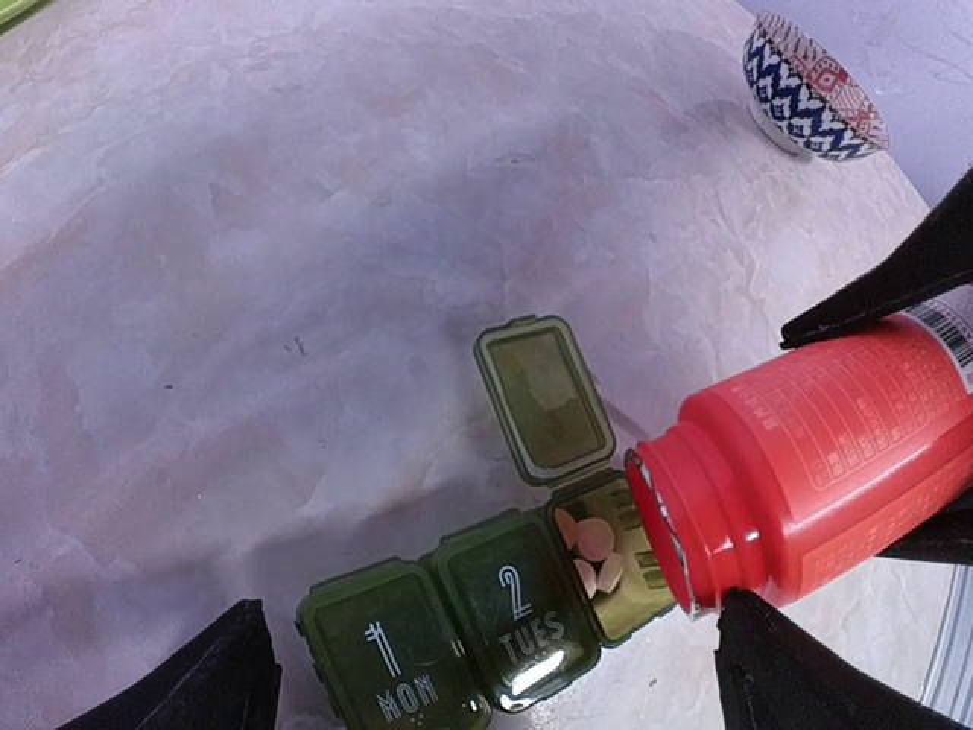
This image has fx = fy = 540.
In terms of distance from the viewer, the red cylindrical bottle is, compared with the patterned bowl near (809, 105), closer.
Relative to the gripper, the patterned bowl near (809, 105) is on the right.
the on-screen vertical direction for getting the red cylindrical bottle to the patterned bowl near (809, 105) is up
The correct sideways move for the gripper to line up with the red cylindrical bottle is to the right.
